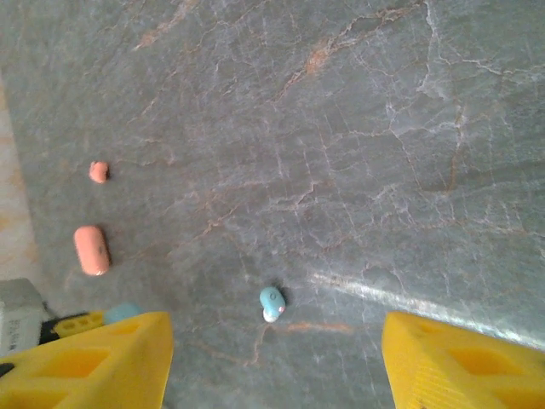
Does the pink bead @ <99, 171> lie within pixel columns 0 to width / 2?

Yes

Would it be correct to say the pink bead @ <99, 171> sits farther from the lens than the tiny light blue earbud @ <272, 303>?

Yes

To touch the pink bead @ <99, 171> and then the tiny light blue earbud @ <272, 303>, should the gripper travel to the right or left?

Right

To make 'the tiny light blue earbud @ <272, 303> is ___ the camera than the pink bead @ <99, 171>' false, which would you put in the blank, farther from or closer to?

Farther from

